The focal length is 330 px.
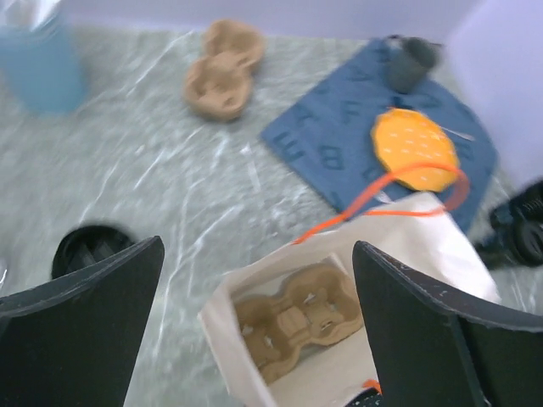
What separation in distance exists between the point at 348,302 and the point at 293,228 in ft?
0.482

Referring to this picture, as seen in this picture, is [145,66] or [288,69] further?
[288,69]

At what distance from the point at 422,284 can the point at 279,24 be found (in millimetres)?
755

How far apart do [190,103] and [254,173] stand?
15.7 centimetres

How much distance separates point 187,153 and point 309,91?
11.56 inches

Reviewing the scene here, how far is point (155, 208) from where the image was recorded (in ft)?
1.666

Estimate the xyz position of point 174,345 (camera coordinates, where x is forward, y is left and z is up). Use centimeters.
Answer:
(44.2, 12.9, -18.7)

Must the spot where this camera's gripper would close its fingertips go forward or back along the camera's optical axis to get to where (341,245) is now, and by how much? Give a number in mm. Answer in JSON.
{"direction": "forward", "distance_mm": 289}

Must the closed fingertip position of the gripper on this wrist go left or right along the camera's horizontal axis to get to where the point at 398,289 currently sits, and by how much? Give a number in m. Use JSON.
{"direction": "right", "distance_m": 0.043}

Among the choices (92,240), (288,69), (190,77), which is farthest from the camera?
(288,69)

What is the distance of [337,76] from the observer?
2.386ft

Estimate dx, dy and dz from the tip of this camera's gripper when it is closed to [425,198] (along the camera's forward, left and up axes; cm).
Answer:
(17.1, -15.6, 2.4)

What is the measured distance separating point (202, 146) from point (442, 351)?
1.774ft

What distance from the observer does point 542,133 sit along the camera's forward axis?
0.716 meters

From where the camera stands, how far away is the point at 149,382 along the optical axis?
419 mm

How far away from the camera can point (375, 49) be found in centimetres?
79.9

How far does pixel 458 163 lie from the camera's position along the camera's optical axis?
72.5cm

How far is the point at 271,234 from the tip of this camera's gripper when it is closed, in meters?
0.394

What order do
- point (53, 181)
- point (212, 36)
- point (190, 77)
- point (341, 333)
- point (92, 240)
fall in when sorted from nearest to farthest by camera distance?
1. point (92, 240)
2. point (341, 333)
3. point (53, 181)
4. point (190, 77)
5. point (212, 36)

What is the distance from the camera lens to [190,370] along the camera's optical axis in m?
0.436

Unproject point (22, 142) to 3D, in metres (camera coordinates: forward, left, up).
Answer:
(0.491, 0.371, 0.094)

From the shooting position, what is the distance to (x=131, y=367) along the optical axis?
11.8cm

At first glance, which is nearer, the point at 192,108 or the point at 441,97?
the point at 192,108

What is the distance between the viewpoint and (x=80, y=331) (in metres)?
0.085

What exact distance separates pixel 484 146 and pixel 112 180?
802 mm

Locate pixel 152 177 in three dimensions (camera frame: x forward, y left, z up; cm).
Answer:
(52.5, 18.7, 4.4)

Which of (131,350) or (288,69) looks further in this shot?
(288,69)
